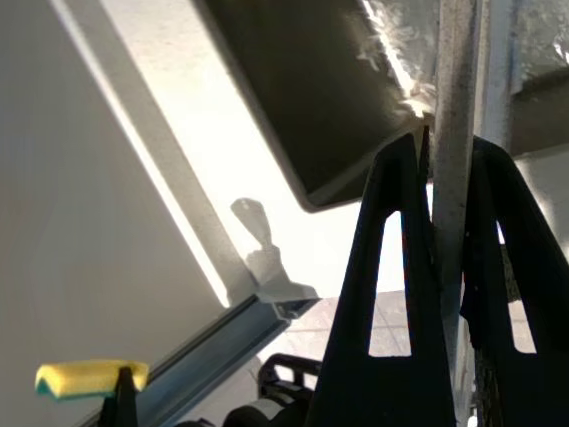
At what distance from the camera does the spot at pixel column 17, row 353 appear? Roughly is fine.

Approximately 723 millimeters

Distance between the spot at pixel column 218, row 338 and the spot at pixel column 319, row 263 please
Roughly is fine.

Approximately 214 millimeters

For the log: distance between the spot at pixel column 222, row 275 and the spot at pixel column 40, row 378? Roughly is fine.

Approximately 256 millimeters

